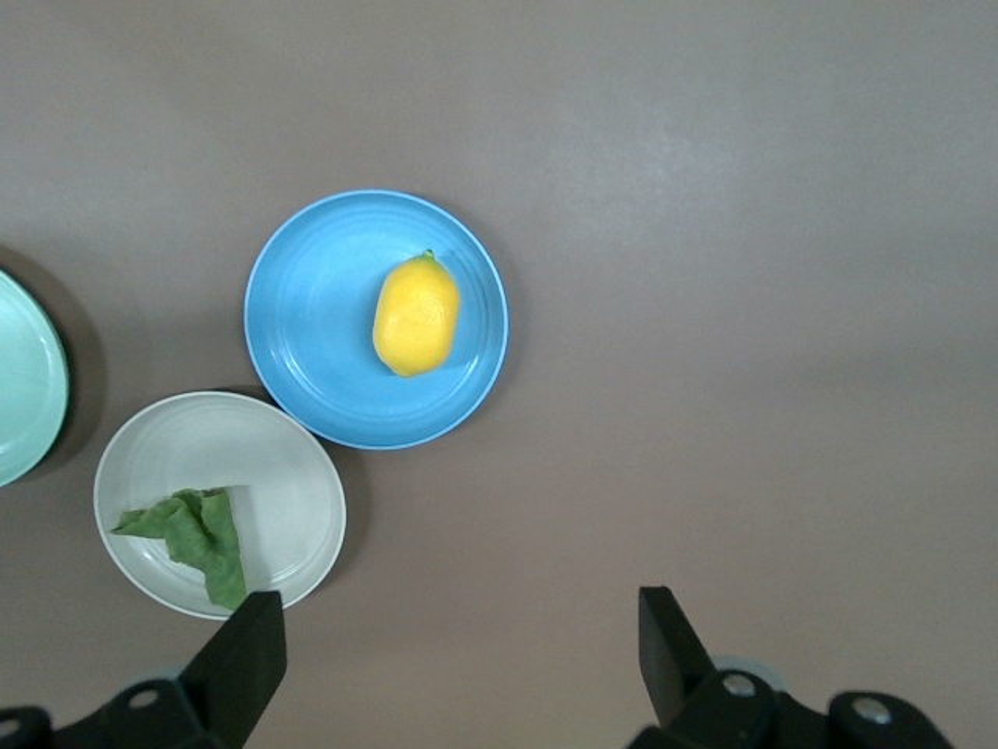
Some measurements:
Held up at the same distance, which would hide a smaller area of the wall behind it, the lemon or the blue plate near (320, 272)?
A) the blue plate
B) the lemon
B
Would placing the blue plate near (320, 272) require less free space than placing the lemon?
A) no
B) yes
A
In a per-half count of items, which half's total, right or left, does the blue plate near (320, 272) add to?
A) left
B) right
A
